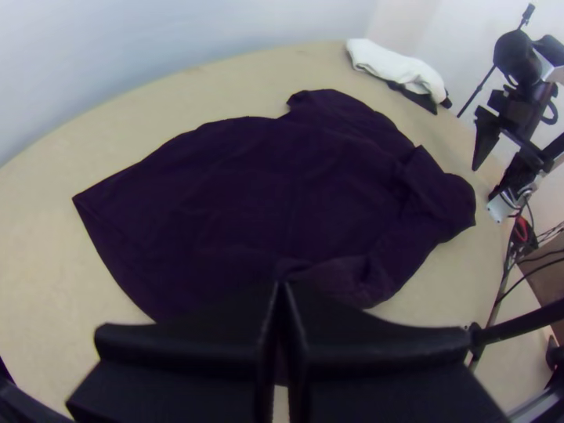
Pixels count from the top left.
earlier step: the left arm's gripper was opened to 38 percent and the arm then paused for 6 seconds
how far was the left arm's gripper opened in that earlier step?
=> it was opened to 38 percent.
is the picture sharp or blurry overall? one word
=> blurry
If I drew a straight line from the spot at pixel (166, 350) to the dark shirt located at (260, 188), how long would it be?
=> 12.6 inches
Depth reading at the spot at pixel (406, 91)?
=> 26.1 inches
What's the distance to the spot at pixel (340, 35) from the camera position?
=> 34.4 inches
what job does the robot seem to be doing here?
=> folding or flattening a garment
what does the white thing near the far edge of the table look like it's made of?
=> soft fabric
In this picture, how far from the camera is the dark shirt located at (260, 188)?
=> 13.9 inches
